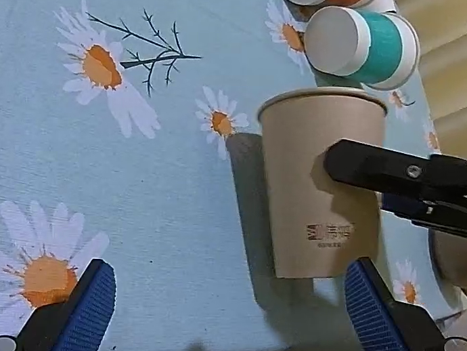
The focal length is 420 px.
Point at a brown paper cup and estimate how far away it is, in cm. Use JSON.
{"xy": [326, 225], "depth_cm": 18.6}
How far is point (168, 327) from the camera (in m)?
0.16
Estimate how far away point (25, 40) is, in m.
0.16
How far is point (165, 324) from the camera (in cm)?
16.3
